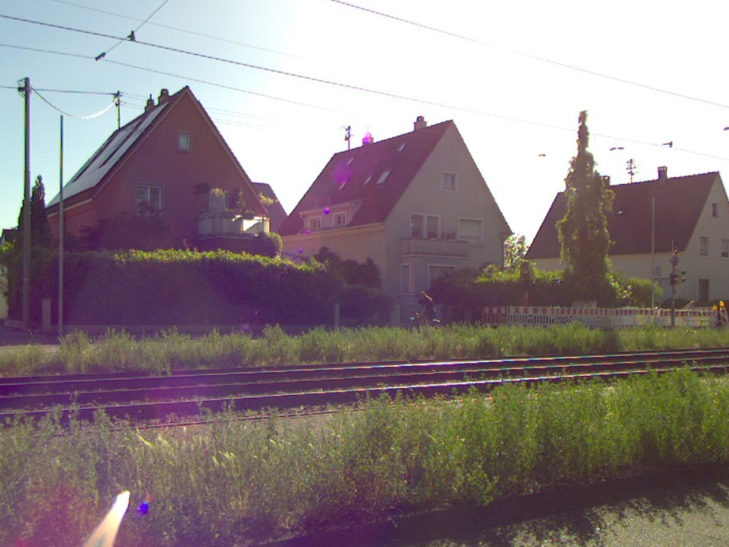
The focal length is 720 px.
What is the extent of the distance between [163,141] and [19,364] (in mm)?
20863

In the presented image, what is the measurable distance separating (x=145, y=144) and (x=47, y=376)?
20985mm

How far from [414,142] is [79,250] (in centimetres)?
2073

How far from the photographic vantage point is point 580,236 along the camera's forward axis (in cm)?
3956

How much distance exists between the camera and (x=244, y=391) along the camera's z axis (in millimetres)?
11005

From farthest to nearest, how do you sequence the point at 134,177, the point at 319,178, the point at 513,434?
the point at 319,178 → the point at 134,177 → the point at 513,434

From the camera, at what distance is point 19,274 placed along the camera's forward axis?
78.8 ft

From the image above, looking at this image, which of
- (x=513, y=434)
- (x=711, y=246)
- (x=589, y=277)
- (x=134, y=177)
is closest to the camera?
(x=513, y=434)

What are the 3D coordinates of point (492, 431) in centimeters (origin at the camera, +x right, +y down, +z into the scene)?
(97, 118, 573)

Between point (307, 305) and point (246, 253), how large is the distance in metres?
3.54

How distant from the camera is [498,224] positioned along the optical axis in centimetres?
4446

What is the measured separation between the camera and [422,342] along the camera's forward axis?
57.2 ft

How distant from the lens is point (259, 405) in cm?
952

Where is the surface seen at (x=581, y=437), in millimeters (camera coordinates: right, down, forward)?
(1644, 1211, 5776)

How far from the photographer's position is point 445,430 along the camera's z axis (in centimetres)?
601

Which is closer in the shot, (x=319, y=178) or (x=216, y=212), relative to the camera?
(x=216, y=212)

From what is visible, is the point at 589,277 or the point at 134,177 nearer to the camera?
the point at 134,177

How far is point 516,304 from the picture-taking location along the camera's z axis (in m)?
34.6

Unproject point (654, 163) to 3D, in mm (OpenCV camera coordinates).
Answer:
(22991, -8509, 61622)

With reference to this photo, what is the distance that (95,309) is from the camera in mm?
23513

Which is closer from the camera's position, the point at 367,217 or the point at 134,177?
the point at 134,177

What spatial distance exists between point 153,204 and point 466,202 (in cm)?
1911

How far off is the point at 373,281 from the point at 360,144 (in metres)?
12.0
